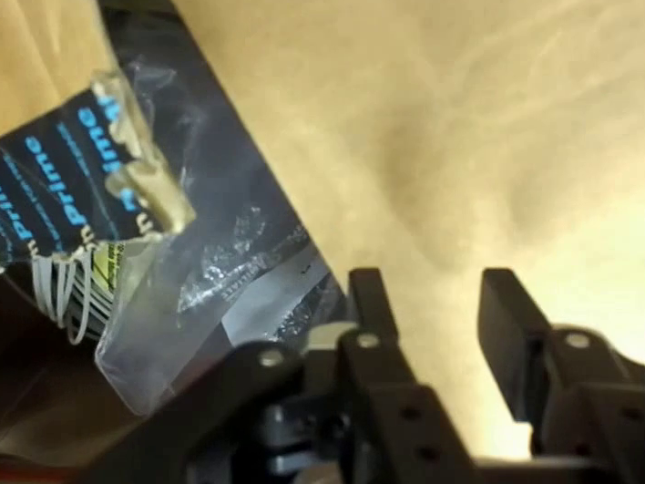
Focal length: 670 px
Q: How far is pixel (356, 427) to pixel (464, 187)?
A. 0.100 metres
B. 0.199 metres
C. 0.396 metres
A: A
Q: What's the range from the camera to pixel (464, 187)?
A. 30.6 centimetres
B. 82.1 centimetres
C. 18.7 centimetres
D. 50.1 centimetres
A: C
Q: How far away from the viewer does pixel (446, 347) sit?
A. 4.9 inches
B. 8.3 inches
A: B
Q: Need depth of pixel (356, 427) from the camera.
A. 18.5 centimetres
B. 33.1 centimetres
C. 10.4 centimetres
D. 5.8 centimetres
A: C
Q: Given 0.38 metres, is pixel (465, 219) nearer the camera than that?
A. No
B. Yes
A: B
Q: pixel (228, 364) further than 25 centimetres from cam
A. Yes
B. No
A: B
